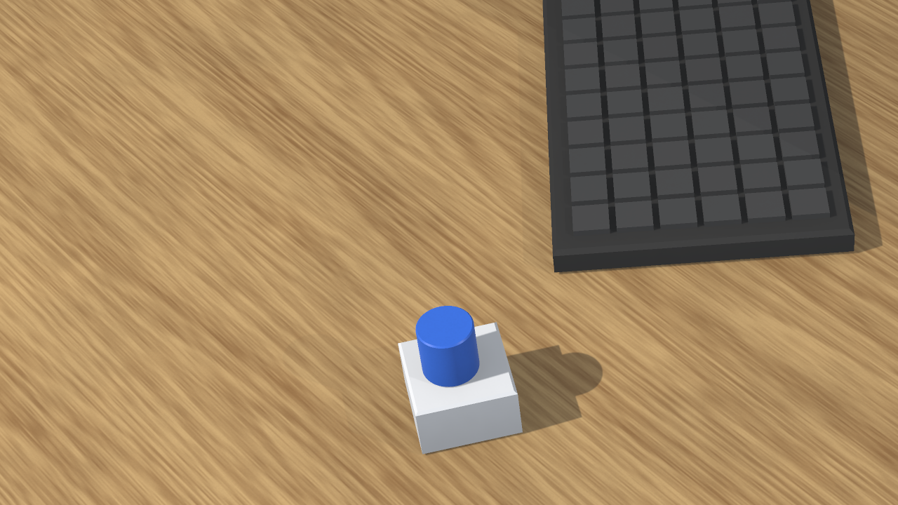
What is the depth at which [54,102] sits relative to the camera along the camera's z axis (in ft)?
3.383

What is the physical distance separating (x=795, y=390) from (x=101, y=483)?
0.942ft

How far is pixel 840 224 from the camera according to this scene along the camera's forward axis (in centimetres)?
89.0

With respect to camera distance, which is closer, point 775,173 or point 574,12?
point 775,173

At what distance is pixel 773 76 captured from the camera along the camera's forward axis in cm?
96.1

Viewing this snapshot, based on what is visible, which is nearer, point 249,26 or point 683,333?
point 683,333

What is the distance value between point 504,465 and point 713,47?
0.256m

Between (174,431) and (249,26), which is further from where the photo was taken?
(249,26)

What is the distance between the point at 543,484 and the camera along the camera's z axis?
82.4 centimetres

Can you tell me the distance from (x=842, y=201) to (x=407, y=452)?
22.2cm

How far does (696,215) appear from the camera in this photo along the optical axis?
35.40 inches

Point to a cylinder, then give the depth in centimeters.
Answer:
(447,346), 81.5 centimeters

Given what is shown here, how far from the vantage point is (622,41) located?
3.248ft

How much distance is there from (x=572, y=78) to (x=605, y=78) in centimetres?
1.6

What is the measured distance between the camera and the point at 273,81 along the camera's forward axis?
102.5cm

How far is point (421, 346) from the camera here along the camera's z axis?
82.1cm

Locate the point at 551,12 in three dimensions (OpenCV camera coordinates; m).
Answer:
(0.050, -0.118, 1.017)

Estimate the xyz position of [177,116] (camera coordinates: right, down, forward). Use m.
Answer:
(-0.133, -0.067, 1.013)
